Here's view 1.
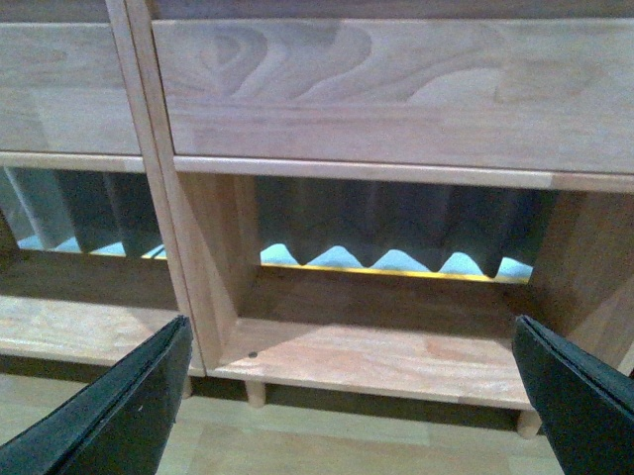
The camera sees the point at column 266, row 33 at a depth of thirty-six centimetres.
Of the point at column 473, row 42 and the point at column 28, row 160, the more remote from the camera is the point at column 28, row 160.
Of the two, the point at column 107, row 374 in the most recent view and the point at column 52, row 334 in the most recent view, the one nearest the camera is the point at column 107, row 374 in the most recent view.
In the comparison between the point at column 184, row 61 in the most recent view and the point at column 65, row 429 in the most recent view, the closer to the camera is the point at column 65, row 429 in the most recent view.
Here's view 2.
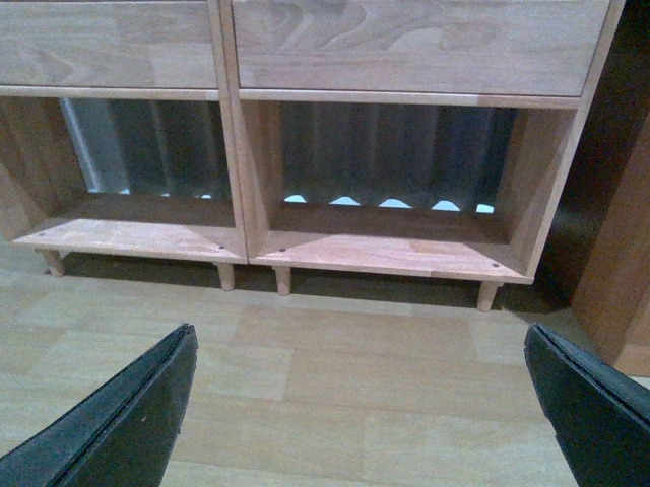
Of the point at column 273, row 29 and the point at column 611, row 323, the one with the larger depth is the point at column 611, row 323.
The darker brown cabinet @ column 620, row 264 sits seventy-two centimetres from the camera.
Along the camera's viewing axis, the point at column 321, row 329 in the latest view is eighty-six centimetres out.
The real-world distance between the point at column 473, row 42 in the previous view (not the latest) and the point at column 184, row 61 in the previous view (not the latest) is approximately twenty-seven centimetres.
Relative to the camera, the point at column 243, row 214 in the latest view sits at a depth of eighty-four centimetres.
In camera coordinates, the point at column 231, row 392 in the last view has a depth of seventy-two centimetres.
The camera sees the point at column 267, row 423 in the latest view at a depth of sixty-seven centimetres.
